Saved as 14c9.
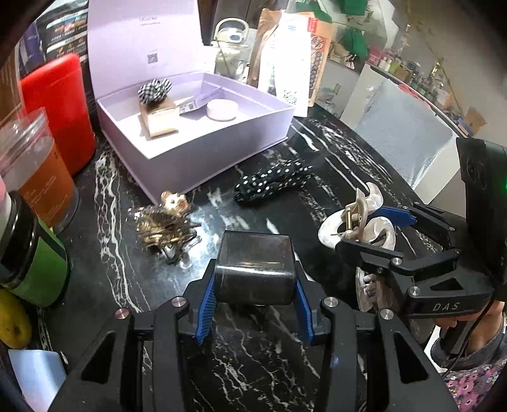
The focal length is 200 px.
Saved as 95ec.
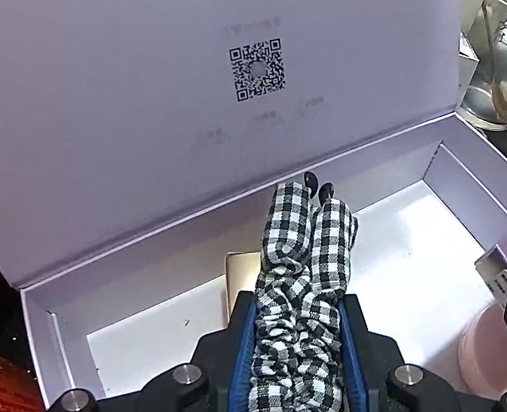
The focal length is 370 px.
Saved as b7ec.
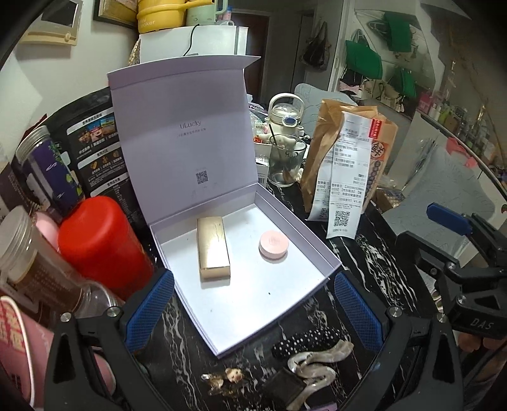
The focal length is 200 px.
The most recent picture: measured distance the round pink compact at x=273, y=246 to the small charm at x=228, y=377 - 216 millimetres
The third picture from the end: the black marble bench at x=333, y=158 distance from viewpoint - 287 millimetres
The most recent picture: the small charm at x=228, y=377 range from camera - 169 millimetres
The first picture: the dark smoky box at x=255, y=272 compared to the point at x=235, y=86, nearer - the dark smoky box at x=255, y=272
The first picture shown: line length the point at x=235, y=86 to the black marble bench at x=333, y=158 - 210 millimetres
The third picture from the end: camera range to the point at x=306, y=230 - 189 millimetres
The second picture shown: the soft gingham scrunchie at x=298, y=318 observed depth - 104 millimetres
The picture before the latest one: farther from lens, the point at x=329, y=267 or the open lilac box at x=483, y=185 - the open lilac box at x=483, y=185
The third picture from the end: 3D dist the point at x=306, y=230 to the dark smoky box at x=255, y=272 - 109 millimetres
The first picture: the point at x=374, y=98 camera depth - 688 millimetres
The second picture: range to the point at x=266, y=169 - 140 millimetres
